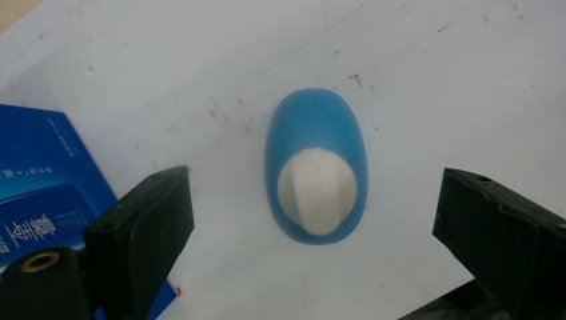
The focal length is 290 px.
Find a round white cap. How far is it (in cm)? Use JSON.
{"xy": [317, 191], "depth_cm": 11.1}
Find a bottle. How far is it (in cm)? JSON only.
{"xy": [315, 134], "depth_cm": 13.5}
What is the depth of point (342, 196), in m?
0.112
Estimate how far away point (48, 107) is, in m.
0.329
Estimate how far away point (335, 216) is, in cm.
11.1
